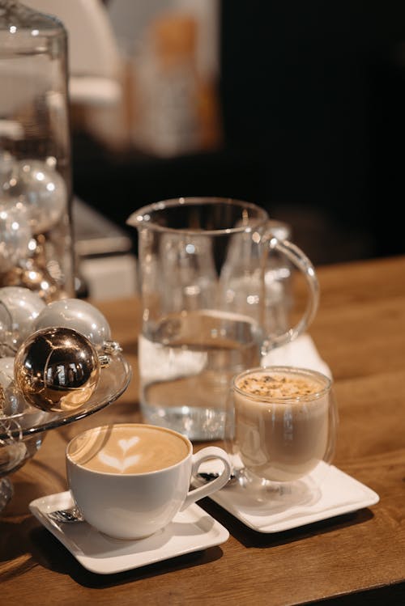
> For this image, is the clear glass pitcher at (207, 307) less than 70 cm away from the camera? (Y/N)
N.
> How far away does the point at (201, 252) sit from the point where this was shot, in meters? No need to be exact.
About 1.43 m.
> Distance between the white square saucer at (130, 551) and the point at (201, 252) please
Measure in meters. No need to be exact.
About 0.42 m.
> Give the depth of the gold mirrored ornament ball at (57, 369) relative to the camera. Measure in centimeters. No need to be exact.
About 106 cm.
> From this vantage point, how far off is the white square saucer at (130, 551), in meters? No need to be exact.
About 1.10 m.
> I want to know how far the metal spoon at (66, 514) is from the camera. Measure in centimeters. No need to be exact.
About 114 cm.
